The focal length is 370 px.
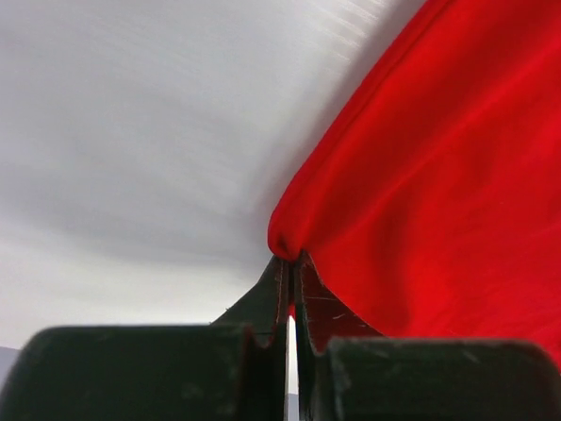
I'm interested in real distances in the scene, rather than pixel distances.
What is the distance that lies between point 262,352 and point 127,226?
0.350 ft

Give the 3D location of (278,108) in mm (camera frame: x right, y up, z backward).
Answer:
(0, 27, -99)

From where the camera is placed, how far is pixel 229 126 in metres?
0.104

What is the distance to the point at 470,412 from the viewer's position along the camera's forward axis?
0.029 metres

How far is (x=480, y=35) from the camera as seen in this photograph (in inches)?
3.55

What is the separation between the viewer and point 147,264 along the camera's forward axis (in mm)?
153

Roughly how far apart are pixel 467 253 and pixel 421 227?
32mm

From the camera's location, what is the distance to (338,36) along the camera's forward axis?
0.085 metres

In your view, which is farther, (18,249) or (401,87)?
(18,249)

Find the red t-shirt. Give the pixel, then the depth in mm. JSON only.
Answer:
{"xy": [437, 177], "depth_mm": 123}

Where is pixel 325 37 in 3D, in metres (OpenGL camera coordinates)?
(0.011, 0.040, -0.085)

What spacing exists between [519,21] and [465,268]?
10.7cm

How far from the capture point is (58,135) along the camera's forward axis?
0.106 meters

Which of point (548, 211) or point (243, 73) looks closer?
point (243, 73)

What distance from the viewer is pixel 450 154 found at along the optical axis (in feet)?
0.381

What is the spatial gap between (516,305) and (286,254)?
0.132 metres

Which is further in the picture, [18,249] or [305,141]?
[18,249]

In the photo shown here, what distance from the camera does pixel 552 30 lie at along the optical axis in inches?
3.42
